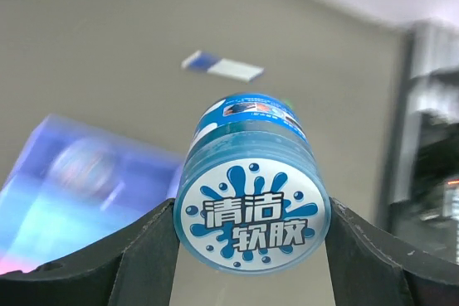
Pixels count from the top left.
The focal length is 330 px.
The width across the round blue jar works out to 2.4 inches.
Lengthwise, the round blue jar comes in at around 3.3 inches.
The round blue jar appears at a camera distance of 5.0 inches.
